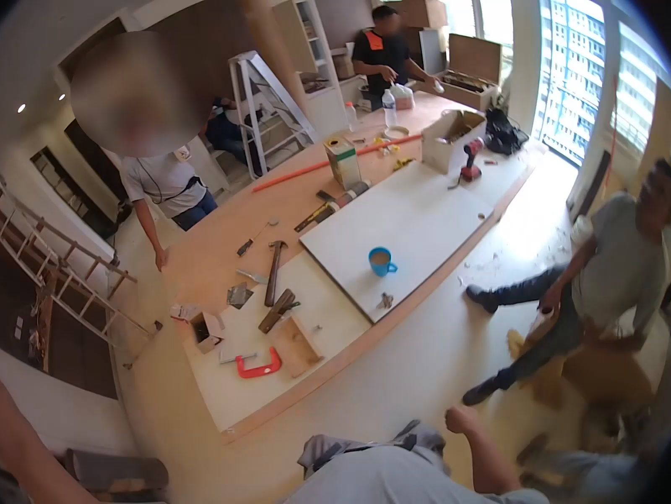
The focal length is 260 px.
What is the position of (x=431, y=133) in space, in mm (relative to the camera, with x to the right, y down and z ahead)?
(491, -594, 1142)

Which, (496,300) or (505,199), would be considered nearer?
(505,199)

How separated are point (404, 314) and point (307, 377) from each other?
40.5 cm

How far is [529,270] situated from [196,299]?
233.1cm

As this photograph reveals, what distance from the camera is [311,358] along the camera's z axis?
33.03 inches

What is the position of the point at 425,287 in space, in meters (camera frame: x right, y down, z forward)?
(0.326, 0.125, 0.892)

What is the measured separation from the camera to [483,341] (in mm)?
1488

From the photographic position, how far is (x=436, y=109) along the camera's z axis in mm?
1636

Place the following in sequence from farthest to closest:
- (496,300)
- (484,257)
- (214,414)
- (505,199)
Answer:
(484,257), (496,300), (505,199), (214,414)

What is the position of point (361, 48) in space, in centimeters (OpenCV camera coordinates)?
(24.3, -164.5, 161.2)

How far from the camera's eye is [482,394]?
46.98 inches

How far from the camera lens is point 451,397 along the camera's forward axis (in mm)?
1402

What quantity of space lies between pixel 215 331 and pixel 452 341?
1472 millimetres

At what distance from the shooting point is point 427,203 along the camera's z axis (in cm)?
108.7

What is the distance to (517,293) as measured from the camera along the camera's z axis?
4.011 feet

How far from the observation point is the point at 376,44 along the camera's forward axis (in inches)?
58.82

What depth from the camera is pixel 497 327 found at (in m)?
1.46

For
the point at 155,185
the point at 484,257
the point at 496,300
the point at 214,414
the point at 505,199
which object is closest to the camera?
the point at 214,414

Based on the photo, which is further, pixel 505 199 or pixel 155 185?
pixel 155 185

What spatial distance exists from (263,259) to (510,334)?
1.56 meters

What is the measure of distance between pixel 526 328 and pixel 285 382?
1689 millimetres

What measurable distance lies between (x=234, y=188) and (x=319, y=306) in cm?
271.2
